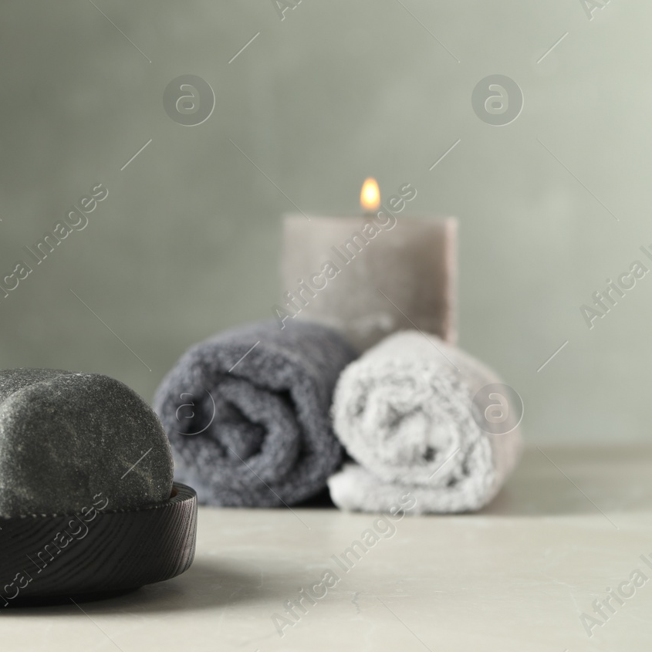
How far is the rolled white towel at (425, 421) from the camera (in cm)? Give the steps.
Edges: (331, 414), (520, 415)
Actual size ≈ 8.3 cm
Apparent size = √((520 − 331)² + (415 − 414)²) = 189 px
Focal length ≈ 2930 px
Depth = focal length × actual size / apparent size = 2930 × 8.3 / 189 = 128.7 cm
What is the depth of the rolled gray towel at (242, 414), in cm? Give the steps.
Edges: (152, 404), (331, 403)
Actual size ≈ 7.9 cm
Apparent size = √((331 − 152)² + (404 − 403)²) = 179 px
Depth = focal length × actual size / apparent size = 2930 × 7.9 / 179 = 129.3 cm
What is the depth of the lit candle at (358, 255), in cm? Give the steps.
Edges: (280, 264), (457, 264)
Actual size ≈ 8.4 cm
Apparent size = 457 − 280 = 177 px
Depth = focal length × actual size / apparent size = 2930 × 8.4 / 177 = 139.1 cm
